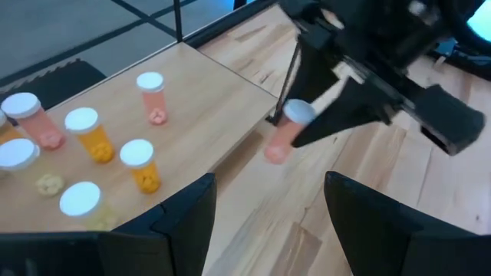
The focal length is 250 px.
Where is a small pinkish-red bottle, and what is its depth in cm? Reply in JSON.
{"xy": [23, 108], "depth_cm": 22.1}
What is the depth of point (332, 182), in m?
0.097
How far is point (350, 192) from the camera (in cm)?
8.3
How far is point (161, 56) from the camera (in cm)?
38.3
